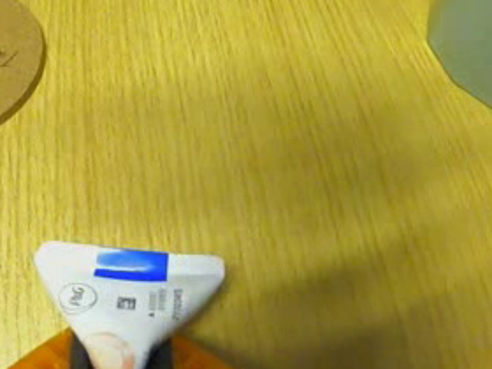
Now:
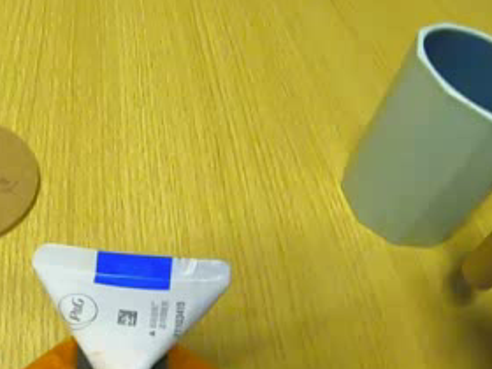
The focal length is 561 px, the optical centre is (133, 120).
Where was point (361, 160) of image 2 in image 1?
[446, 13]
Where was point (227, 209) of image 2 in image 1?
[290, 70]
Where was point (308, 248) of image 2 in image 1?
[401, 120]
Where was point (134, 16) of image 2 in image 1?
out of view
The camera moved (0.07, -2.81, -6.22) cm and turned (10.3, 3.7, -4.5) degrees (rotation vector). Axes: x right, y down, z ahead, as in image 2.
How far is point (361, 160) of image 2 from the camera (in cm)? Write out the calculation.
In image 1: (446, 13)
Lens distortion: too large to triangulate
Depth ≈ 26.7 cm
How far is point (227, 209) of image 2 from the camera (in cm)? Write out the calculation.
In image 1: (290, 70)
Lens distortion: too large to triangulate
Depth ≈ 26.7 cm
